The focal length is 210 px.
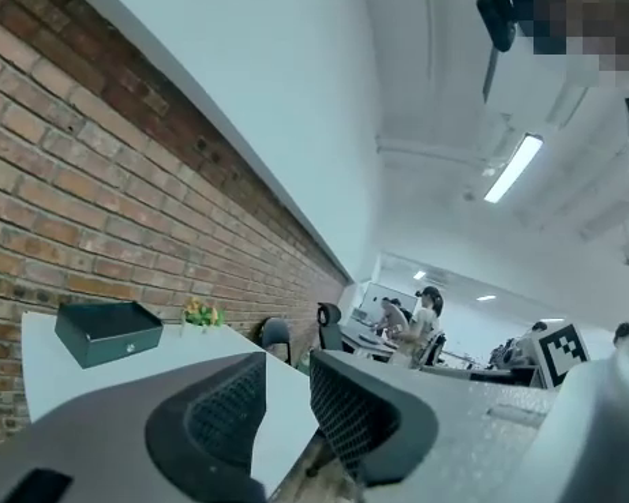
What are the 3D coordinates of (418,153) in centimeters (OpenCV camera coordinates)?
(115.3, -106.5, 203.1)

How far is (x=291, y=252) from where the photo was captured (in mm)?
1394

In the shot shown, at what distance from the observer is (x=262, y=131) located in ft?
2.06

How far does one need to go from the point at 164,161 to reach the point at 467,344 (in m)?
6.32

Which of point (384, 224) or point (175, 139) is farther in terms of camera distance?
point (384, 224)

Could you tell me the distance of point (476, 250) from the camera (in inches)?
122.66

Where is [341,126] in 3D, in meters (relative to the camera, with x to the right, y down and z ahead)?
(0.187, -0.801, 1.194)

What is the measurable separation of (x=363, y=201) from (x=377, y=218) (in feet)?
4.70

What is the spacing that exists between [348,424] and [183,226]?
28.69 inches

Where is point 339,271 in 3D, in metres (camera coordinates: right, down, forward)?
(0.333, 0.277, 2.777)

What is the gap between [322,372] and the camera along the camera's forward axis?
97 mm

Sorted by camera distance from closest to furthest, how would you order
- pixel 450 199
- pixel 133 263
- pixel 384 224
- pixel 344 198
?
pixel 133 263 → pixel 344 198 → pixel 450 199 → pixel 384 224

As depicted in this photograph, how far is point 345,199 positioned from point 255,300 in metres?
1.06

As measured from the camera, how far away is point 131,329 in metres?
0.38

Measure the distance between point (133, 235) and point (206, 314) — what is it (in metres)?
0.34

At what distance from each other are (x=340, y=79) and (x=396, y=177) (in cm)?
241.6

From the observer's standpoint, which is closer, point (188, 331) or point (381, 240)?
point (188, 331)

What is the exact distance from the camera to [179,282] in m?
0.66

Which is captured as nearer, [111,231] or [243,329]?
[111,231]

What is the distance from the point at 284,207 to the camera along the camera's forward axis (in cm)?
115.1

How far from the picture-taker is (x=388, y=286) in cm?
482.5

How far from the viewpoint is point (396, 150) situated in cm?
213.7

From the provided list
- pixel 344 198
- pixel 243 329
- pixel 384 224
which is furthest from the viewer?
pixel 384 224
